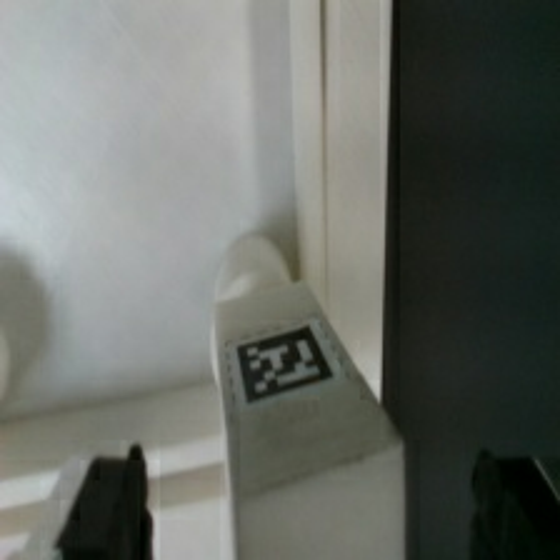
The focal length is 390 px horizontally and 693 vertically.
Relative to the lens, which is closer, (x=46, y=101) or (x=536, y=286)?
(x=46, y=101)

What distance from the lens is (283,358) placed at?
99 mm

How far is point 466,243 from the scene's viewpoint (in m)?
0.179

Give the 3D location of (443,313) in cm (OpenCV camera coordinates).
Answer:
(7.4, 1.0, 18.4)

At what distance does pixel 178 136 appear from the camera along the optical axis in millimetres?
153

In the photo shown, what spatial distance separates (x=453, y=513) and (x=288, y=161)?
138 millimetres

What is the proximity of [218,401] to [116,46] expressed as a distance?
0.086 meters

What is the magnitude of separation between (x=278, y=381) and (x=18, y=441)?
0.126 meters

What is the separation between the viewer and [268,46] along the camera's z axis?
15.1 centimetres

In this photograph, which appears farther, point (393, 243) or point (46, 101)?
point (393, 243)

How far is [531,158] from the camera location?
6.89 inches

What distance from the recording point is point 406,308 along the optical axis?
0.182 meters

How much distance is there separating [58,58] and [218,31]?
0.188 feet

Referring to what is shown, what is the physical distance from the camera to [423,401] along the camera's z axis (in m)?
0.192

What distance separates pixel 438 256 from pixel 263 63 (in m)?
0.092

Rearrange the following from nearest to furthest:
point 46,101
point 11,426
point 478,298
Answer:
point 46,101
point 11,426
point 478,298

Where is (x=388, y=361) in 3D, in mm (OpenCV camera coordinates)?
(49, 23, 186)

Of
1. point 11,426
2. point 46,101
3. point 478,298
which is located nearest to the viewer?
point 46,101

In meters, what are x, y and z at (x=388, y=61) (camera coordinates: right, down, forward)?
(0.035, -0.040, 0.132)

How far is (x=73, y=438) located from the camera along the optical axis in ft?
0.517

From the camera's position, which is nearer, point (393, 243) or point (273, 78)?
point (273, 78)

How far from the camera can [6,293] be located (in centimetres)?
15.6

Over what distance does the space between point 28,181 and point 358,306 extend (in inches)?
5.00
